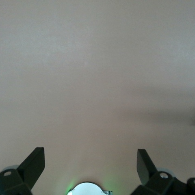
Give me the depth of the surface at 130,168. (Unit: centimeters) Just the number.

65.3

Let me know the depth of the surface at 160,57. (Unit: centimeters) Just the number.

56.3

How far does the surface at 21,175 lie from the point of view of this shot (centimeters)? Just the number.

11.5

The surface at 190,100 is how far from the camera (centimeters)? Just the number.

58.6

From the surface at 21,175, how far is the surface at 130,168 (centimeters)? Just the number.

62.1

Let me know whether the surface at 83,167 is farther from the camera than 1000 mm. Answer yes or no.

No

